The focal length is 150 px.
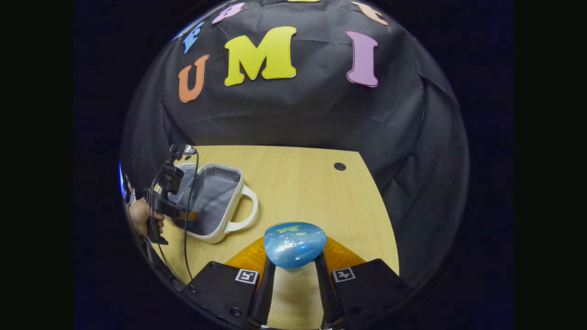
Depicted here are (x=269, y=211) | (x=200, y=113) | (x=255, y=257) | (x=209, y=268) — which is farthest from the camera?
(x=200, y=113)

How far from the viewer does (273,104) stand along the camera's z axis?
60.7cm

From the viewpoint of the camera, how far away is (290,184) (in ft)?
1.74

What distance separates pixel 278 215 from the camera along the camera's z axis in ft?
1.39

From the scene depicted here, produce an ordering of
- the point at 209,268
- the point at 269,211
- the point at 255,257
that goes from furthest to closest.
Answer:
the point at 269,211 → the point at 255,257 → the point at 209,268

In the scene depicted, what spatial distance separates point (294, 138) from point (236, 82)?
17.13 inches

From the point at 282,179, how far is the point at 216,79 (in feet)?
2.15

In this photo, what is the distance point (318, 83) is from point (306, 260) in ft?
2.25

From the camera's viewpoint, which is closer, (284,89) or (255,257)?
(255,257)

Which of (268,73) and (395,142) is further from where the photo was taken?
(395,142)

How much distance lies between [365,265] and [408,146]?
90.0 centimetres

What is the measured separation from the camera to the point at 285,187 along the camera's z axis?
0.51 metres

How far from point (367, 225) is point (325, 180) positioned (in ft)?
0.79

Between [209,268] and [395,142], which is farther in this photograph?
[395,142]

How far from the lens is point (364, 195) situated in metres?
0.47

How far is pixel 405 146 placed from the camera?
2.183 ft

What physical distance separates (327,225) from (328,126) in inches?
20.18

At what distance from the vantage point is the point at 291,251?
9.2 cm

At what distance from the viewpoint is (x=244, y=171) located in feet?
1.94

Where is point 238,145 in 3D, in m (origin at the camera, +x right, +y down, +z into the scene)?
(-0.291, -0.209, 0.777)

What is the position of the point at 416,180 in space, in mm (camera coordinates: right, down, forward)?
(754, 13, 680)

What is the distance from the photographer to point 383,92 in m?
0.49

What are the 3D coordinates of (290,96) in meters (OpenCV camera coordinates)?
(-0.005, -0.413, 0.572)
